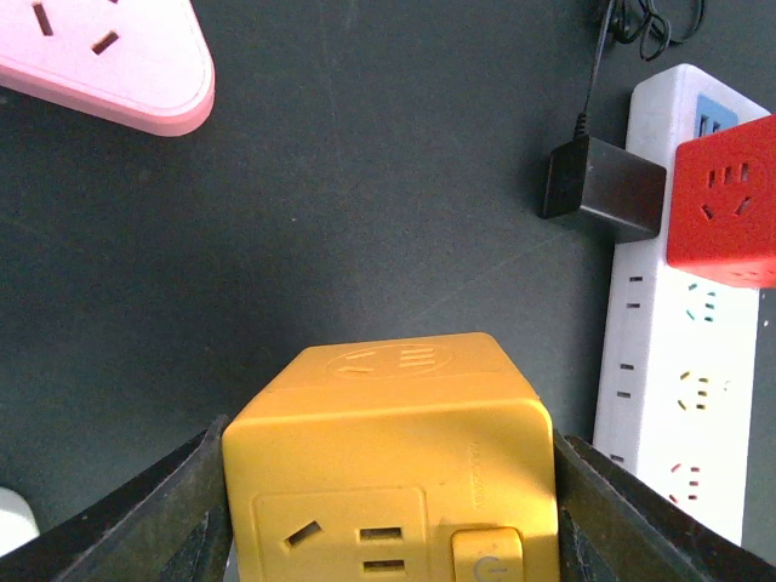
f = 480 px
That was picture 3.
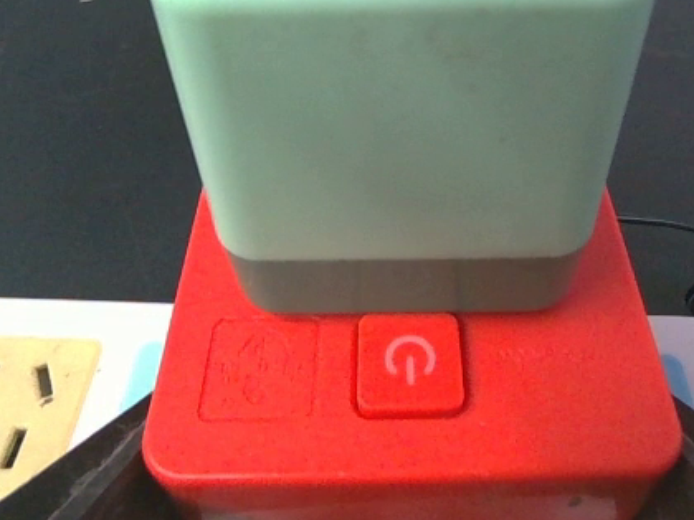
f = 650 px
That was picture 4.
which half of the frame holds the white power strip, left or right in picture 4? left
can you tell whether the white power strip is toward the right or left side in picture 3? right
